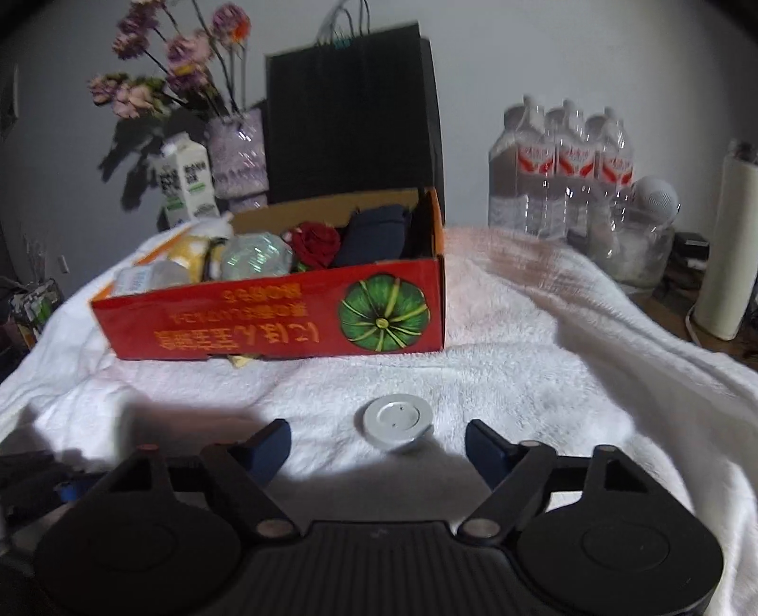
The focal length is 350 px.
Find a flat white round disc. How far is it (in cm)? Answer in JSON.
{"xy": [397, 420], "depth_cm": 18.7}
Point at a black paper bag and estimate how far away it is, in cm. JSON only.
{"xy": [351, 119], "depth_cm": 40.6}
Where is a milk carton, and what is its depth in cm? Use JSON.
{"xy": [187, 183], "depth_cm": 47.7}
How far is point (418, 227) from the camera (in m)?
0.36
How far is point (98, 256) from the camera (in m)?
0.92
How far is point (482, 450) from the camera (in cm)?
11.4
